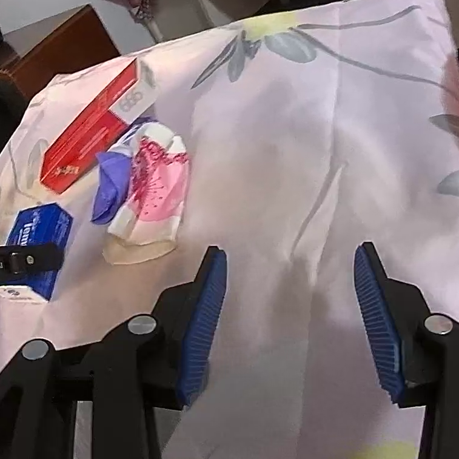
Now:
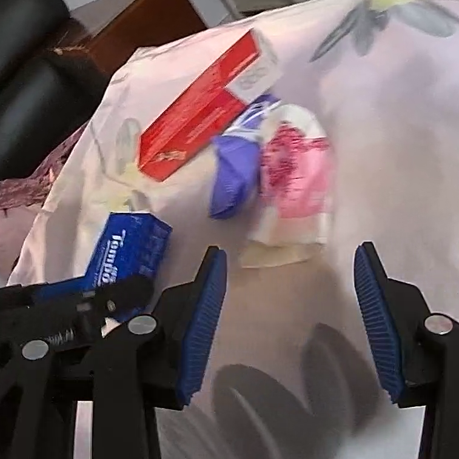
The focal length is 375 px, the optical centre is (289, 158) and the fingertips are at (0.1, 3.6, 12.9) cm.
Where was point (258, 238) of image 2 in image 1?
[121, 238]
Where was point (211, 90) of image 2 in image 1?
[99, 112]
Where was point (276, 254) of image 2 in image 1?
[135, 252]
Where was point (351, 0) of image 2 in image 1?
[232, 32]
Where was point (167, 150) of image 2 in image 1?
[63, 165]
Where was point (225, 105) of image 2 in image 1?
[110, 125]
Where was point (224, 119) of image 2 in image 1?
[109, 138]
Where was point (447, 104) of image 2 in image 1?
[295, 121]
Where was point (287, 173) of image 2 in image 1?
[146, 182]
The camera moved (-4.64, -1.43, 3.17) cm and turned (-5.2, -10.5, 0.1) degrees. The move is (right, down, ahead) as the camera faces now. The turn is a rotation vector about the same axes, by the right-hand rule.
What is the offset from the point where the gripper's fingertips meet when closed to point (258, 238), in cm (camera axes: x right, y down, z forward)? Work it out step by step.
In image 1: (121, 238)
Lens distortion: too large to triangulate
Estimated depth ≈ 20.4 cm
Right of the camera = (x - centre x) · depth / focal length = (258 - 289) · 20.4 / 375 = -1.7 cm
Down from the camera = (y - centre y) · depth / focal length = (238 - 158) · 20.4 / 375 = 4.4 cm
From the fingertips = (right, down, depth) - fingertips = (-1.7, 4.4, 20.4) - (0.1, 3.6, 12.9) = (-1.8, 0.8, 7.5) cm
If I closed now, would that point be between the fingertips? no
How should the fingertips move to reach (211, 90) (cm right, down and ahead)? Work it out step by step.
In image 1: (99, 112)
Lens distortion: too large to triangulate
Estimated depth ≈ 25.8 cm
Right of the camera ≈ -5.5 cm
Down from the camera ≈ -4.8 cm
From the fingertips = (right, down, depth) - fingertips = (-5.5, -4.8, 25.8) - (0.1, 3.6, 12.9) = (-5.6, -8.4, 12.9) cm
If I closed now, would that point be between the fingertips? no
